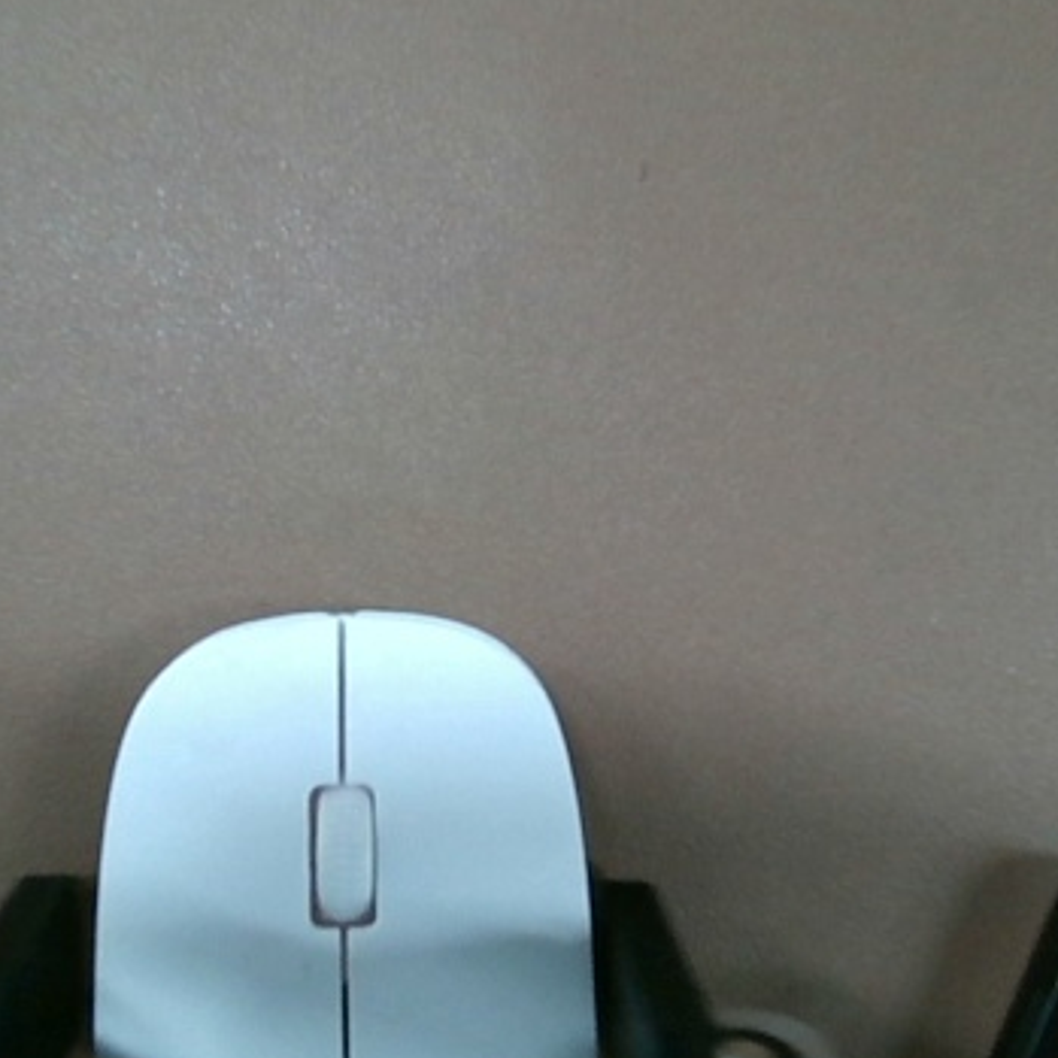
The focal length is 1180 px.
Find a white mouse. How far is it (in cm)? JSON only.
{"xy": [350, 974], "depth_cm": 13.3}
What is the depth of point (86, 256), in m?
0.15
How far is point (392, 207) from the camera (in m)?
0.15
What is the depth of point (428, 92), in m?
0.15
